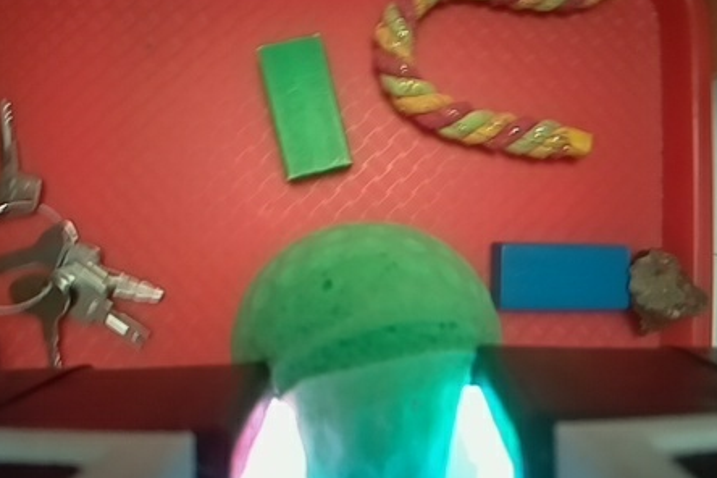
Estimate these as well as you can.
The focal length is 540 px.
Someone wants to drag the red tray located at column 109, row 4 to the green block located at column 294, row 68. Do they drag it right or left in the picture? right
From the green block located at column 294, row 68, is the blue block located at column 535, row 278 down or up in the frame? down
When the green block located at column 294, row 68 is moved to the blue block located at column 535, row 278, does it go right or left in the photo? right
